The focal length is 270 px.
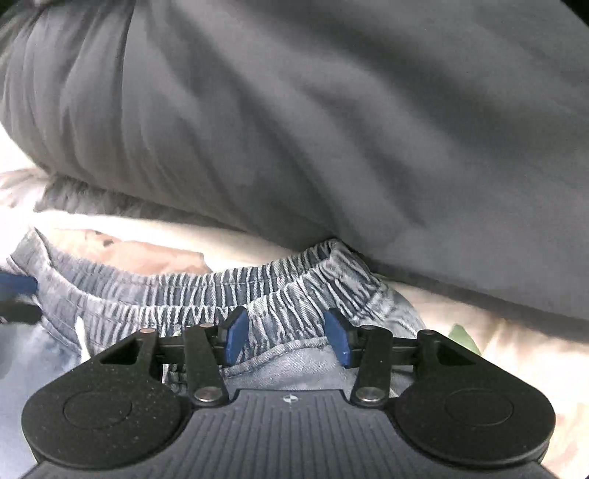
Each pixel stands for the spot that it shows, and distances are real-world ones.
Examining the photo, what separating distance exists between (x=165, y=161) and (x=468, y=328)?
20.2 cm

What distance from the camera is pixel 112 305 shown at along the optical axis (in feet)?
0.418

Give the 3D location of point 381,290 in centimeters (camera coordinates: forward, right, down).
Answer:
(14.0, 4.8, 2.1)

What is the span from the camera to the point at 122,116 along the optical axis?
0.395 ft

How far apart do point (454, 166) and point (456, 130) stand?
1.5 centimetres

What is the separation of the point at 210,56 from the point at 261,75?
0.025 metres

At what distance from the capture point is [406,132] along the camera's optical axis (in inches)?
3.61

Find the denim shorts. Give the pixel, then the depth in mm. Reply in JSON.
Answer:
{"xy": [287, 294], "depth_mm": 136}

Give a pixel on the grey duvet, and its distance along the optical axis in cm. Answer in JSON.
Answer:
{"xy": [331, 129], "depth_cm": 10.0}

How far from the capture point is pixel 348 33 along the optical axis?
72 millimetres

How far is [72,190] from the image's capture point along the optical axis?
229 mm

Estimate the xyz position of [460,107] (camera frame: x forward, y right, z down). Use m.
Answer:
(0.075, 0.061, -0.052)

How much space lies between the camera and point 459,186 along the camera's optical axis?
9.6 cm

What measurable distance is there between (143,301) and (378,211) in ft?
0.433

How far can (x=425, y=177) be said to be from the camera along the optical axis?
3.99 inches

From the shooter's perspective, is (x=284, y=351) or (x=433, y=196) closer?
(x=433, y=196)

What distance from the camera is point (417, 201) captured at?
0.110m

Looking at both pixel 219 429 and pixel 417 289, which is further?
pixel 417 289

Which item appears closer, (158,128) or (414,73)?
(414,73)
